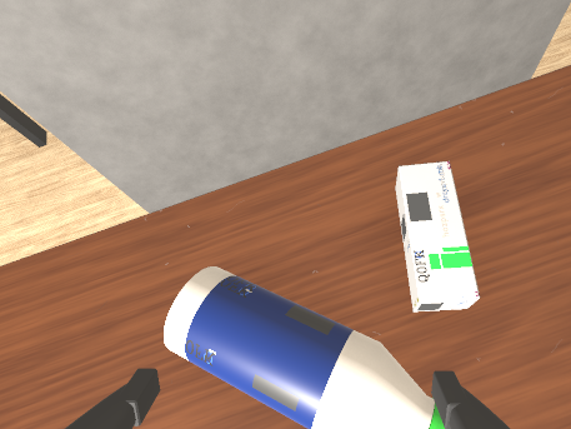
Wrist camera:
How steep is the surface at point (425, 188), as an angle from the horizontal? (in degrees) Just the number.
0
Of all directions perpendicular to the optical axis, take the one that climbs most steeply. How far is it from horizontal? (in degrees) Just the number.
29
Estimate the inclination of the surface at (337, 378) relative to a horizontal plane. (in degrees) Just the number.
2
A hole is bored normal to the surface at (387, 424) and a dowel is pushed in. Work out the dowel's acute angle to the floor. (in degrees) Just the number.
57
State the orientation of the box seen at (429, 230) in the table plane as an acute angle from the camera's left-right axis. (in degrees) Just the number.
90
